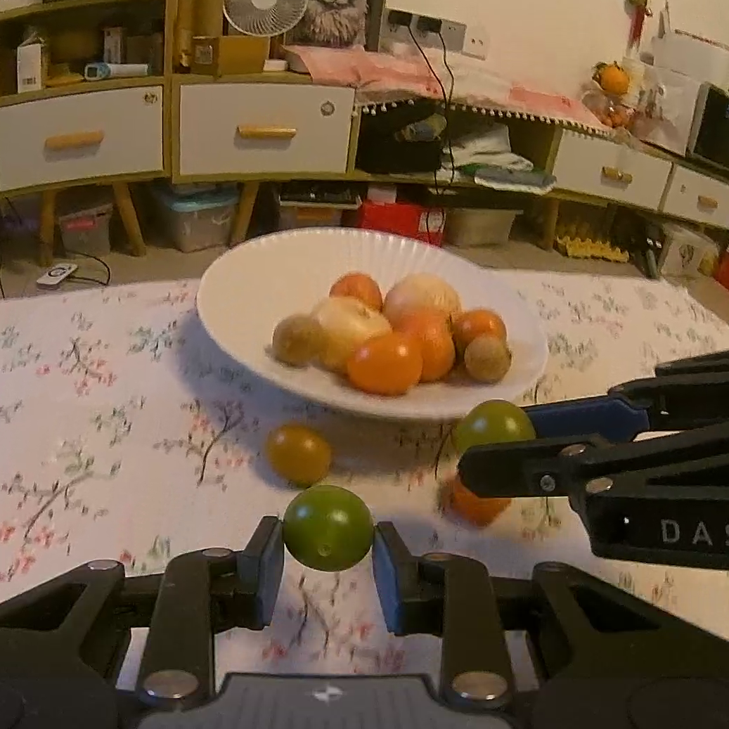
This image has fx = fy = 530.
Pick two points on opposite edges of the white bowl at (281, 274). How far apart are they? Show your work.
True size ≈ 20.6 cm
Edges: (201, 280), (544, 367)
Apparent size = √((544 - 201)² + (367 - 280)²) = 354 px
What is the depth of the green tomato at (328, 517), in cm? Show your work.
True size ≈ 2.6 cm
Edges: (328, 486), (328, 571)
Apparent size = 571 - 486 = 85 px
Depth = focal length · true size / apparent size = 530 · 2.6 / 85 = 16.2 cm
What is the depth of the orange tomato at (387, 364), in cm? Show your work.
True size ≈ 3.9 cm
Edges: (347, 364), (422, 364)
Apparent size = 422 - 347 = 75 px
Depth = focal length · true size / apparent size = 530 · 3.9 / 75 = 27.6 cm
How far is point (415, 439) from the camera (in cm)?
27.7
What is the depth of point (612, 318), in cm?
41.5
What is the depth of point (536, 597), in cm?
9.2
